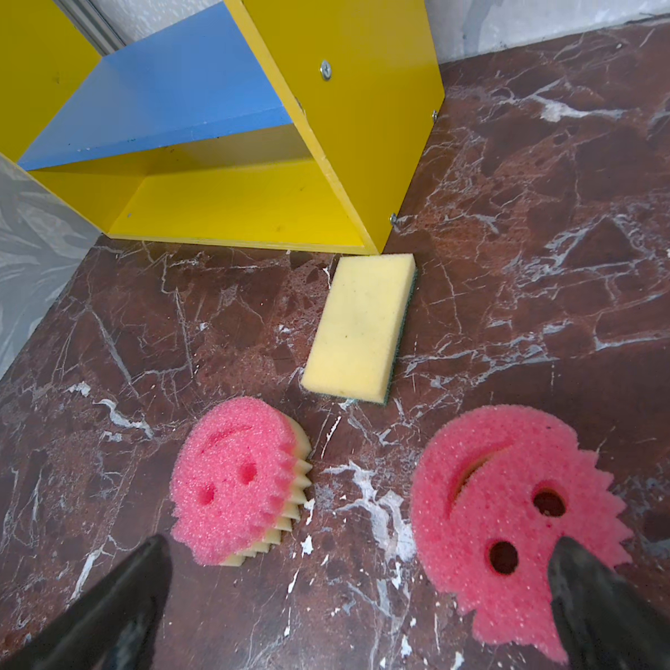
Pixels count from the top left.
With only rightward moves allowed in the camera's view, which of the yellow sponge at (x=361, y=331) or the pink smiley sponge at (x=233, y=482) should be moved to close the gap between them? the pink smiley sponge
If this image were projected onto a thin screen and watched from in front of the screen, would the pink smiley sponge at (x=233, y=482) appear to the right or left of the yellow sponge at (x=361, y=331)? left
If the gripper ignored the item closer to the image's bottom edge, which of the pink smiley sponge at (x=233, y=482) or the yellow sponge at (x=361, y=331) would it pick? the yellow sponge
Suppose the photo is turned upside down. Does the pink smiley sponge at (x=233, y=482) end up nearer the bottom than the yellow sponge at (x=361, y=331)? no
